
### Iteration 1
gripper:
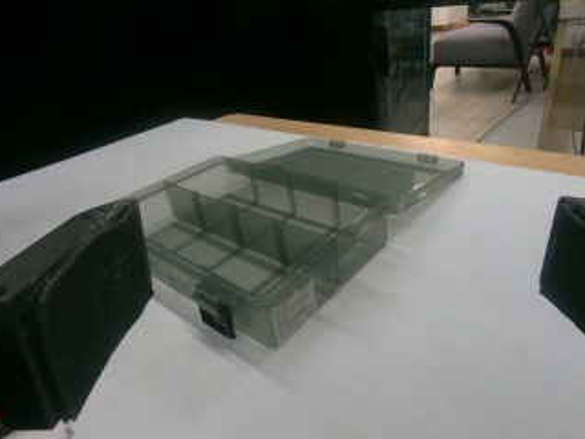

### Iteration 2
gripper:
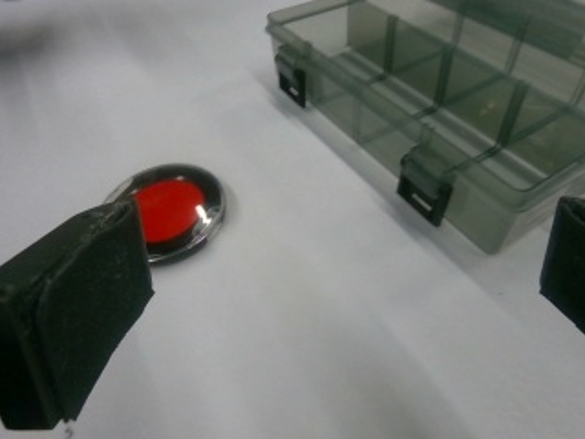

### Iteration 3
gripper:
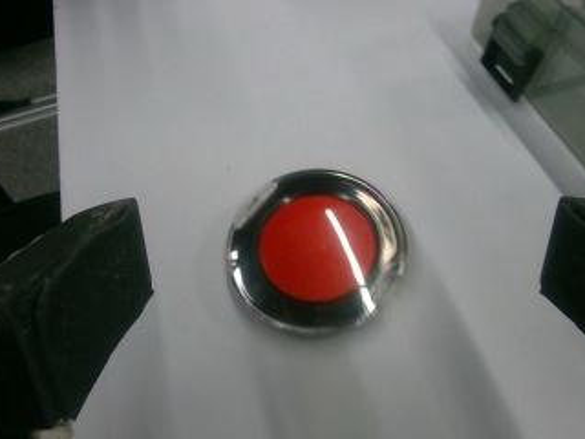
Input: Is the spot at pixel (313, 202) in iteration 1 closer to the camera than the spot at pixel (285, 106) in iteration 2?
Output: No
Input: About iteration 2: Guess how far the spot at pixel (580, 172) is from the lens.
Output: 0.15 m
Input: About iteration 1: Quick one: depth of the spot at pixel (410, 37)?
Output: 1.74 m
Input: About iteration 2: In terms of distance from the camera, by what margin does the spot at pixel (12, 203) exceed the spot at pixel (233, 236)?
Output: 0.03 m
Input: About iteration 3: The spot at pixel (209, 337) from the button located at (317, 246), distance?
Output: 0.05 m
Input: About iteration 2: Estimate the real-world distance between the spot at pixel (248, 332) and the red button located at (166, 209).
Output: 0.08 m
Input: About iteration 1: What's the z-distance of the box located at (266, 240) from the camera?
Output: 0.29 m
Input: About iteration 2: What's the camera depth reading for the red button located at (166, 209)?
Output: 0.20 m
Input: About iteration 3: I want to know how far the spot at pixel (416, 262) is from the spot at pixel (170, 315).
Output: 0.09 m
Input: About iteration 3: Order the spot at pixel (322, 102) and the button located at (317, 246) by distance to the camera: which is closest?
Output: The button located at (317, 246)
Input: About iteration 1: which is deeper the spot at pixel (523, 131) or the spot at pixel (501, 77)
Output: The spot at pixel (501, 77)
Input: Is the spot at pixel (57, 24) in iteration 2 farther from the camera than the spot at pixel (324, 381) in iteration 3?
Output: Yes
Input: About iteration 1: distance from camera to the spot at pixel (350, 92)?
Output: 1.54 m
